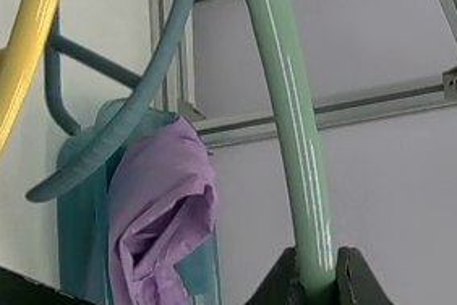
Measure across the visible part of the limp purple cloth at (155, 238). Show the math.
Real size ≈ 10.1 cm
Edge pixels: (109, 238), (205, 238)
Apparent size = 205 - 109 = 96 px
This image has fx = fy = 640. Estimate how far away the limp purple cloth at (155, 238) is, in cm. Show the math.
Distance = focal length * real size / apparent size = 640 * 10.1 / 96 = 67.3 cm
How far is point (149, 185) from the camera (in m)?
0.67
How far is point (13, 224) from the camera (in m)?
0.67
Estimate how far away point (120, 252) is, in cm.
65.9
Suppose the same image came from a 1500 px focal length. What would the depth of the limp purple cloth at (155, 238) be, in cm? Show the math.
Distance = focal length * real size / apparent size = 1500 * 10.1 / 96 = 157.8 cm
